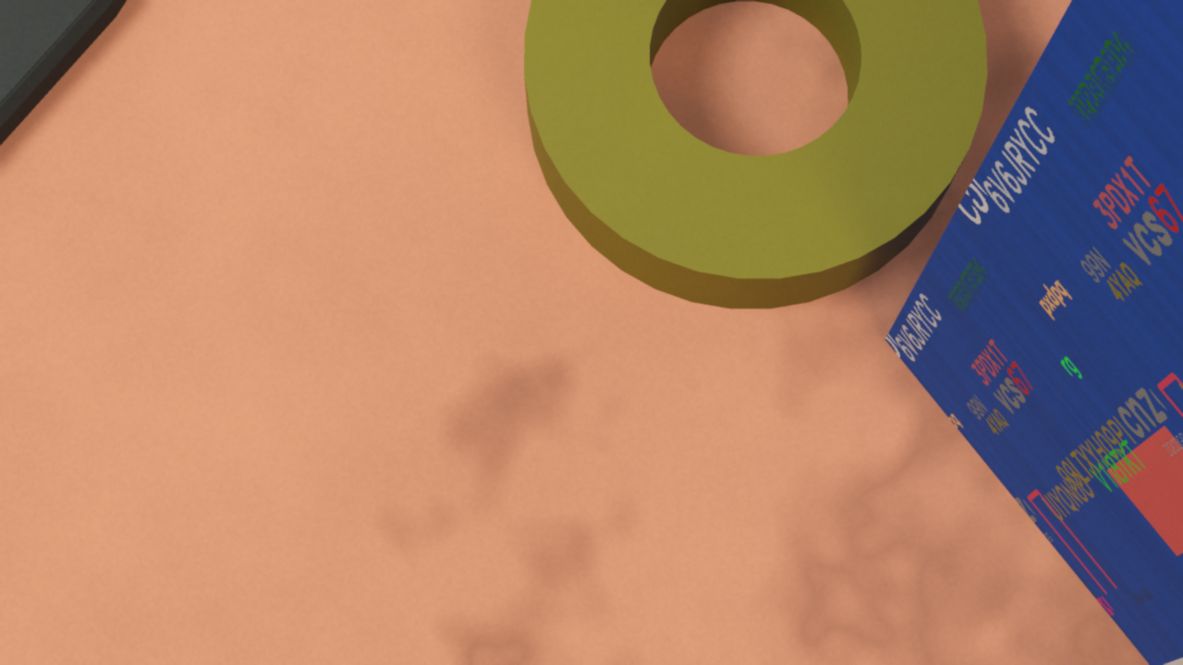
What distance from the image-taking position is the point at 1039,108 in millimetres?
242

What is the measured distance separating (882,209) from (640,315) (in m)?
0.042

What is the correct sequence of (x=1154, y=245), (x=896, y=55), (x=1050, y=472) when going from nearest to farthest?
(x=1154, y=245), (x=1050, y=472), (x=896, y=55)

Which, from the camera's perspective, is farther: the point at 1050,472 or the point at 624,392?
the point at 624,392

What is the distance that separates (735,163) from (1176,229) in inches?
4.72

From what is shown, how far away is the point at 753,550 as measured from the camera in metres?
0.350

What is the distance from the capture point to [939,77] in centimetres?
34.7

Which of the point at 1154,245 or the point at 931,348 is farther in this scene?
the point at 931,348

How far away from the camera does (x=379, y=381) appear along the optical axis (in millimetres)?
356

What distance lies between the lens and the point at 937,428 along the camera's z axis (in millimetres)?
354

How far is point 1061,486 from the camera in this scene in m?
0.325

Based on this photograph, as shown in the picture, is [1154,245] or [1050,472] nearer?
[1154,245]

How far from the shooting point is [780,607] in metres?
0.348

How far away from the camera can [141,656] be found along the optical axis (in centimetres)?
34.7

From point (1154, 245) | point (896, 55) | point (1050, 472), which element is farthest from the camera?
point (896, 55)

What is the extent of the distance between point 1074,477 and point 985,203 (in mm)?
57

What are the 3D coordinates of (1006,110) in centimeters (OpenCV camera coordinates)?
(6.6, -3.5, 36.6)

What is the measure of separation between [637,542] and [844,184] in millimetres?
62

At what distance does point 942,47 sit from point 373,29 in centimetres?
9.0

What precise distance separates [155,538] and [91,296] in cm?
3.9

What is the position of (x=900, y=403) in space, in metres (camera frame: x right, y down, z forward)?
(0.048, 0.011, 0.355)

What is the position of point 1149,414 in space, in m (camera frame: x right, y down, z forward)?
(0.066, 0.010, 0.274)

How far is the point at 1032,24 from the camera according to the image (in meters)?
0.369
